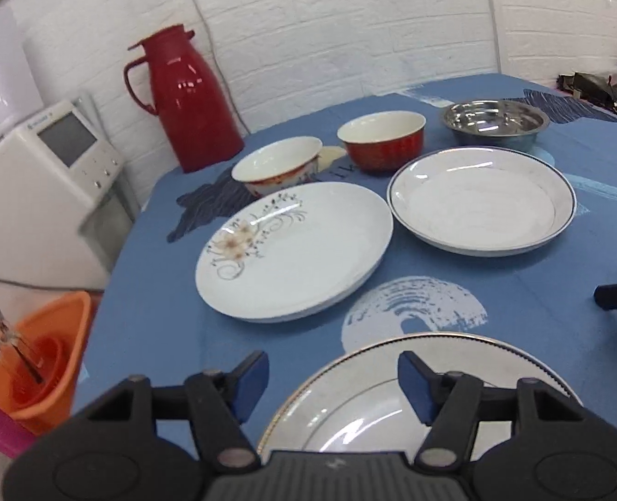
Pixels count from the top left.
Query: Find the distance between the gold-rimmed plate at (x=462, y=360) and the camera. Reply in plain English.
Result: 175 millimetres from the camera.
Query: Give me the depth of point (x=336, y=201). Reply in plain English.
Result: It's roughly 347 millimetres from the lens.
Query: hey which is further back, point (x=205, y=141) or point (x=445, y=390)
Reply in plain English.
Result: Point (x=205, y=141) is farther.
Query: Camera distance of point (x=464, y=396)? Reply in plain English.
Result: Close to 79 millimetres.
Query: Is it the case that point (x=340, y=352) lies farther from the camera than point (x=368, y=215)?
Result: No.
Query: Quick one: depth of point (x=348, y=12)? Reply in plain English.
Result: 612 millimetres, roughly.
